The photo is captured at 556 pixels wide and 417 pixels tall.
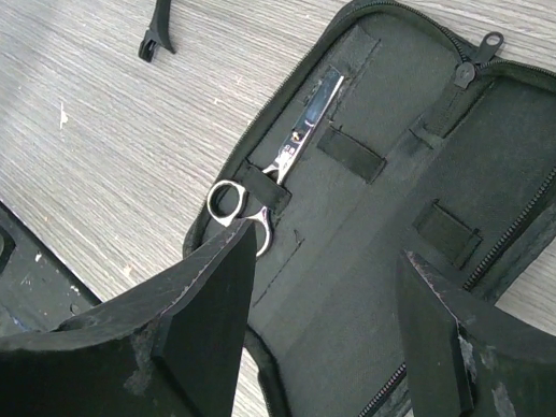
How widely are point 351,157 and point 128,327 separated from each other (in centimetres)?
19.8

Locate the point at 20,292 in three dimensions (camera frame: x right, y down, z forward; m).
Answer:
(-0.218, 0.072, 0.421)

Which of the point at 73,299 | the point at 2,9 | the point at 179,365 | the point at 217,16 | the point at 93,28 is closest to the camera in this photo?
the point at 179,365

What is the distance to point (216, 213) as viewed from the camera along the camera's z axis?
306mm

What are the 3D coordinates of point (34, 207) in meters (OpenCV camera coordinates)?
(-0.210, -0.001, 0.427)

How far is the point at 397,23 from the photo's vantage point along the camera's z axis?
0.26 meters

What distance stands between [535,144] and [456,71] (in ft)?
0.19

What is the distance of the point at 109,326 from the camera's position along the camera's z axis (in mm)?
85

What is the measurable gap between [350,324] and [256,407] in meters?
0.09

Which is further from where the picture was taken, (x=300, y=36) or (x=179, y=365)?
(x=300, y=36)

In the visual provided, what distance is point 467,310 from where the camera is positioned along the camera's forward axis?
0.291 feet

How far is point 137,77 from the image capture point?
377 mm

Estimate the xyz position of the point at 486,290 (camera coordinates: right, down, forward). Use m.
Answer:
(0.081, 0.032, 0.173)

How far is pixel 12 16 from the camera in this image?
484 mm

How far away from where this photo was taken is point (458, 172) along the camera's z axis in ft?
0.74

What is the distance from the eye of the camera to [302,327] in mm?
268

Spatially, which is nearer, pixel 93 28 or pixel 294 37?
pixel 294 37

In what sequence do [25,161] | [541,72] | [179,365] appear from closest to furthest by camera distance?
[179,365] < [541,72] < [25,161]

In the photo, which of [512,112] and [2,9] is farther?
[2,9]

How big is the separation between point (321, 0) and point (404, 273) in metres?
0.23

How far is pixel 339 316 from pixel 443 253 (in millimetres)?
67

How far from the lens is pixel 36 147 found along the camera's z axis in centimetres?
43.7

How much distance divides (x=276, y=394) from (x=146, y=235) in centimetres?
15.9
